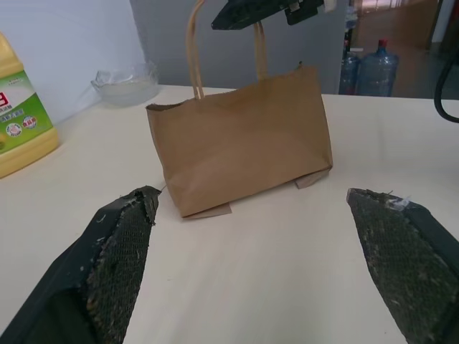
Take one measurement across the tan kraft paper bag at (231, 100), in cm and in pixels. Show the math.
Real span ~ 19.2 cm
Edges: (150, 125), (316, 75)
Apparent span = sqrt((316 - 150)**2 + (125 - 75)**2) = 173 px
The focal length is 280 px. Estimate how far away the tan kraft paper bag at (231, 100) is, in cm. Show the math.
Distance = focal length * real span / apparent span = 280 * 19.2 / 173 = 31.1 cm
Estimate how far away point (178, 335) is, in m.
0.228
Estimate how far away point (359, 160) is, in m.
0.377
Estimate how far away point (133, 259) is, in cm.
8.0
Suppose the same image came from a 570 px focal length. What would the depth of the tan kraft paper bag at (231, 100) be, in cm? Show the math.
Distance = focal length * real span / apparent span = 570 * 19.2 / 173 = 63.3 cm
